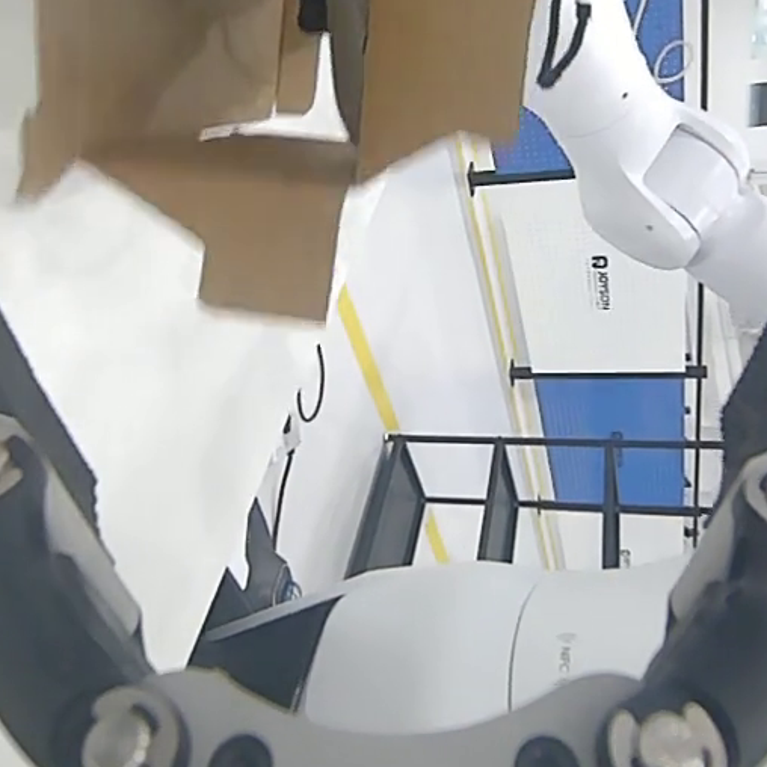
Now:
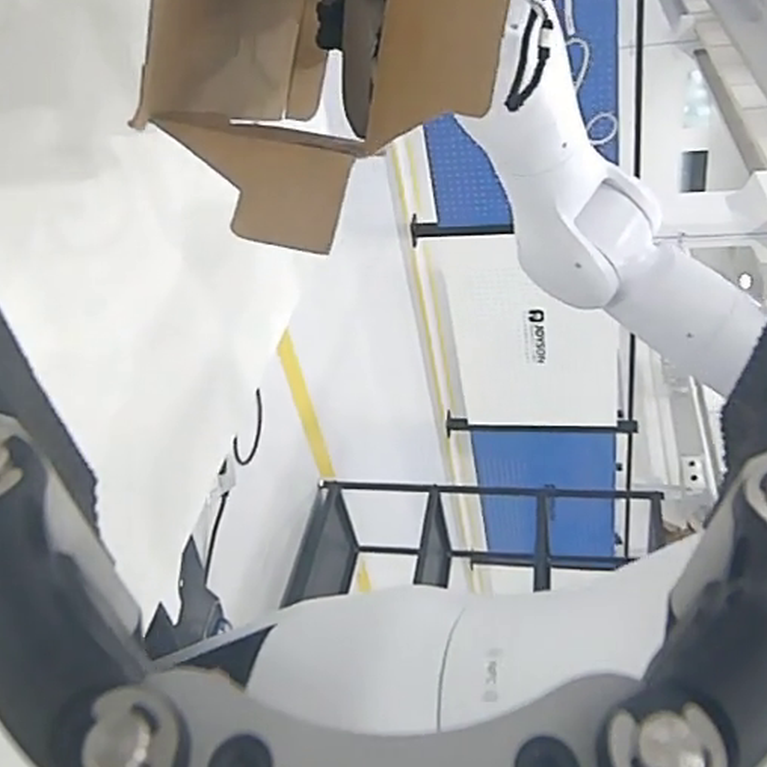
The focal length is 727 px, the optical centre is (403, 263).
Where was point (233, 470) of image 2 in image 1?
[297, 427]
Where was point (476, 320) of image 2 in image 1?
[538, 267]
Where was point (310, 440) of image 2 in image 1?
[373, 394]
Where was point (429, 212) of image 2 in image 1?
[486, 159]
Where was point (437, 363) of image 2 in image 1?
[498, 312]
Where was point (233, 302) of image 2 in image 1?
hidden
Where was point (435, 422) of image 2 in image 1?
[499, 372]
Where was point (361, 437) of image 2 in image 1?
[424, 391]
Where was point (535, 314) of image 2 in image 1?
[598, 260]
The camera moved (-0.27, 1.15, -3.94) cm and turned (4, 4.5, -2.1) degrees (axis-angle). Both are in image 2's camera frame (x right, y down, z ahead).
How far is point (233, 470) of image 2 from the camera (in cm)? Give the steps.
In image 1: (297, 427)
Lens distortion: small
Without the rotation = (297, 427) rotated by (-4, -4.5, 2.1) degrees = (228, 479)
Parallax in y = 479 - 470 = 9 px, too small to triangulate
Estimated depth ≈ 184.2 cm
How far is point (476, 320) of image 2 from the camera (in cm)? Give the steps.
In image 1: (538, 267)
Lens distortion: small
Without the rotation = (538, 267) rotated by (-4, -4.5, 2.1) degrees = (479, 321)
Parallax in x = 479 - 476 = 3 px, too small to triangulate
Estimated depth ≈ 399.7 cm
